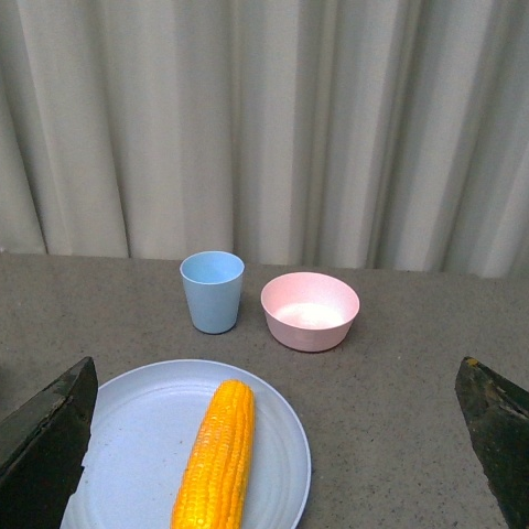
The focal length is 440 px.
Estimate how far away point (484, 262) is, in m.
0.666
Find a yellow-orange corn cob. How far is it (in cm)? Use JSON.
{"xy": [213, 489], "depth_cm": 31.4}
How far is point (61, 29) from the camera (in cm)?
54.4
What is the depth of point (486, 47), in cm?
52.8
